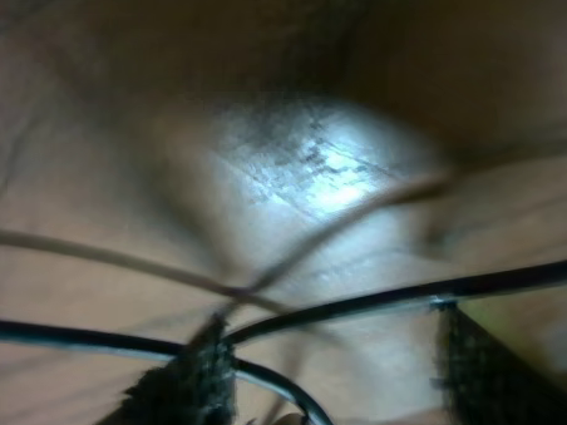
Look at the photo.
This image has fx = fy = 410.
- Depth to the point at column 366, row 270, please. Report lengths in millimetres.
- The point at column 366, row 270 sits about 105 mm away.
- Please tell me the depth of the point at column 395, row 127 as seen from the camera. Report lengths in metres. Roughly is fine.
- 0.08 m.
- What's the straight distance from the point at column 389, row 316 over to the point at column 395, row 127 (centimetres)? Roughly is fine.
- My estimate is 6 cm.
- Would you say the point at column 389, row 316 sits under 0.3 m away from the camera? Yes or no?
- Yes.
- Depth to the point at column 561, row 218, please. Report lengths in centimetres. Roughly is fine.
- It's 9 cm away.
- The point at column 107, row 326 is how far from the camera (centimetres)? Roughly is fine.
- I'd say 12 cm.
